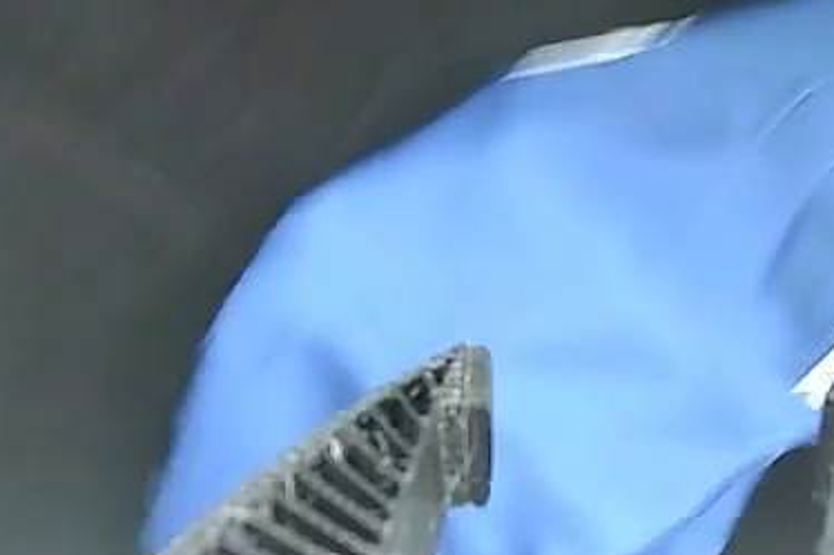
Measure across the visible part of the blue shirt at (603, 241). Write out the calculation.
Physical size ≈ 13.9 cm
Edges: (467, 100), (799, 443)
Size in pixels = sqrt((799 - 467)^2 + (443 - 100)^2) = 477 px
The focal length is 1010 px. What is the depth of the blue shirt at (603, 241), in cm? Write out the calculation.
Depth = focal length * physical size / size in pixels = 1010 * 13.9 / 477 = 29.4 cm
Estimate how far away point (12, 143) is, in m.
0.33
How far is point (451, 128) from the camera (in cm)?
30.5
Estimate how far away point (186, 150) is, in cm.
33.3
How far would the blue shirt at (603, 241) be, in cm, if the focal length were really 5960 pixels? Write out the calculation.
Depth = focal length * physical size / size in pixels = 5960 * 13.9 / 477 = 173.7 cm
